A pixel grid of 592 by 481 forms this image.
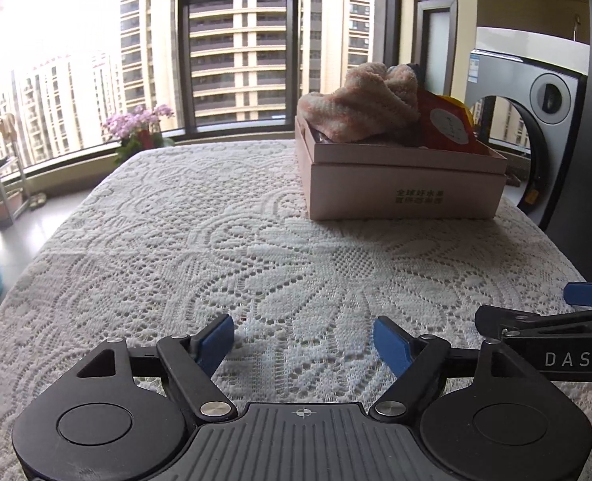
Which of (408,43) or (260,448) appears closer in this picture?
(260,448)

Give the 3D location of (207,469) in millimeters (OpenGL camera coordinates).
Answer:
(-17, -42, -41)

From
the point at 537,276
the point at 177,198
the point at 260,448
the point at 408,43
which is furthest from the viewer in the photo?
the point at 408,43

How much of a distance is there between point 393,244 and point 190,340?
0.169 metres

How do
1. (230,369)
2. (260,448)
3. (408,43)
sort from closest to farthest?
(260,448) < (230,369) < (408,43)

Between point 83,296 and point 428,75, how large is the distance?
1830 mm

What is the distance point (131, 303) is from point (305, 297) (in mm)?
114

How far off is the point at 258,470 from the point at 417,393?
4.4cm

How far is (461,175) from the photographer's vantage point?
0.226 meters

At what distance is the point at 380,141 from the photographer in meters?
0.239

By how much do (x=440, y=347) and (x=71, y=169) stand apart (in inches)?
87.42

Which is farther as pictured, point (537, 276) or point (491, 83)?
point (491, 83)

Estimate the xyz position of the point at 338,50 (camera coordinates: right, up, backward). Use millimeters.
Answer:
(266, 1233, -1619)

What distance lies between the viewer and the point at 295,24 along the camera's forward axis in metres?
1.438

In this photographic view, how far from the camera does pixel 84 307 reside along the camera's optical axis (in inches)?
6.43

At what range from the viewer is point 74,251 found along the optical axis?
0.210 metres

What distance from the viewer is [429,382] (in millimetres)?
69

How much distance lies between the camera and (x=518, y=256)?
0.207 m

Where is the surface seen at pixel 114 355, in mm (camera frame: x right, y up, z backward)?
(-59, -36, -77)

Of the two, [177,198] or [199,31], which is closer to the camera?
[177,198]

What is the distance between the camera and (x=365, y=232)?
0.232m

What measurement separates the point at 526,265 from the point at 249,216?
0.247 metres

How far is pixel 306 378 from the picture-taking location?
0.433 ft
